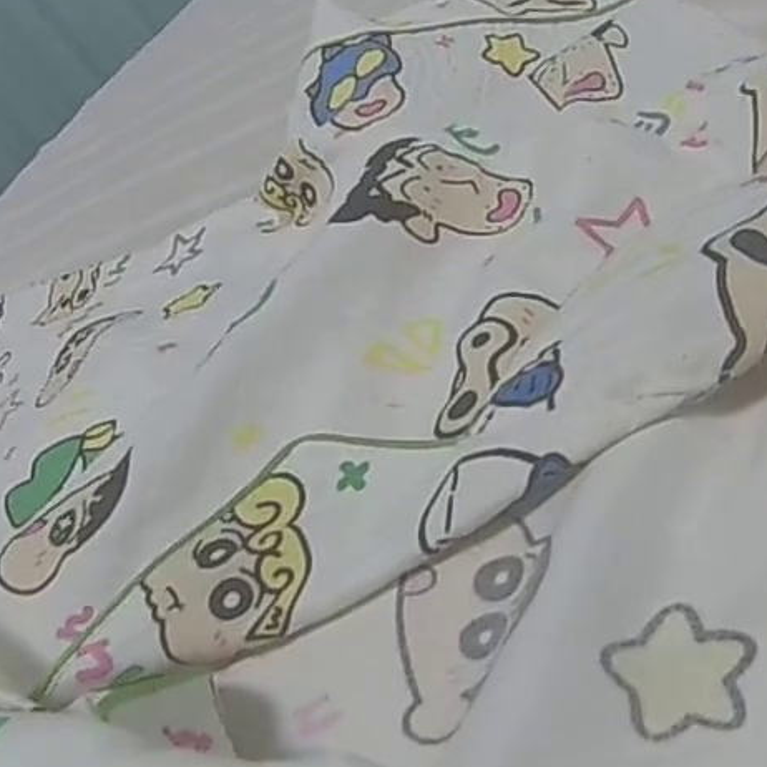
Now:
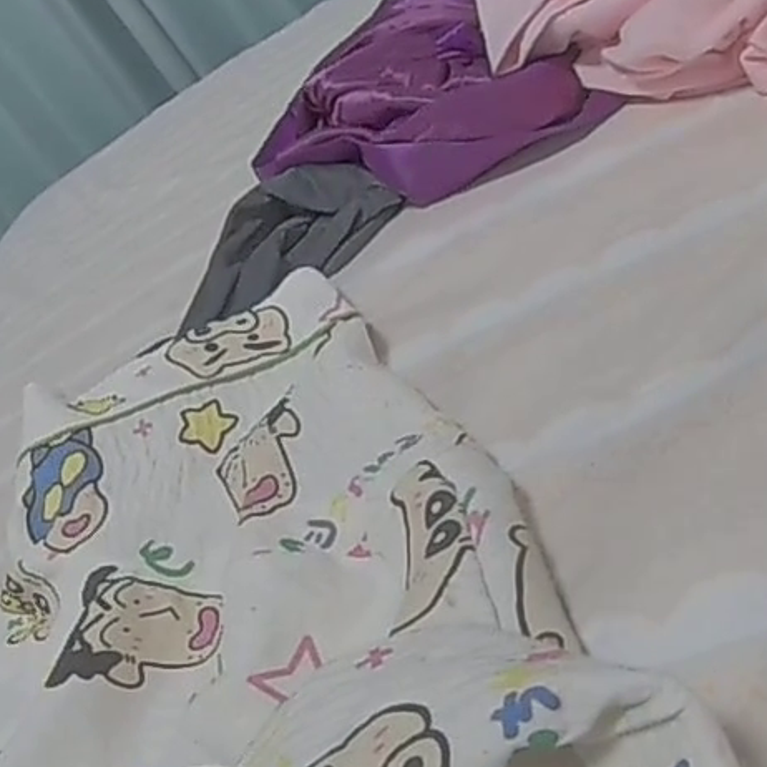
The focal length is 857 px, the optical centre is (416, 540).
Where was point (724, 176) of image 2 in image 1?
out of view
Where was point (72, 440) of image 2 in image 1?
[368, 41]
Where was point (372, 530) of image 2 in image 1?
[713, 120]
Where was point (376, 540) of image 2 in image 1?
[716, 129]
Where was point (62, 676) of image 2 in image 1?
[354, 217]
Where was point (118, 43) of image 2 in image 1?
out of view
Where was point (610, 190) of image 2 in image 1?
out of view
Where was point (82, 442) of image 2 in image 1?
[379, 42]
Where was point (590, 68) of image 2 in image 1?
out of view
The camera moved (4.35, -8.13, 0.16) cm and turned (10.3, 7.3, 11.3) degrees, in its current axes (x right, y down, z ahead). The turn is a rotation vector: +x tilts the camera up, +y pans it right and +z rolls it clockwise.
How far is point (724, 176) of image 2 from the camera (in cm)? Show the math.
Match in image 1: out of view, so can't triangulate
Depth by eye ≈ 27.3 cm
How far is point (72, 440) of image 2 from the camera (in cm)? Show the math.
Match in image 1: (368, 41)
Lens distortion: too large to triangulate
Depth by eye ≈ 30.8 cm
